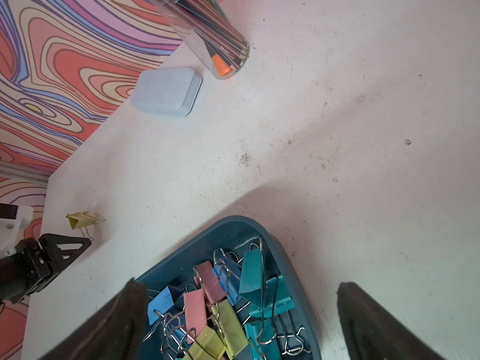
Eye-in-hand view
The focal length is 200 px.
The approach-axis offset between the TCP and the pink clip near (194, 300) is 0.106 metres.
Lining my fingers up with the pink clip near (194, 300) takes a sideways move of 0.069 metres to the left.
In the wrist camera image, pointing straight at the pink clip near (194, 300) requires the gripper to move down.
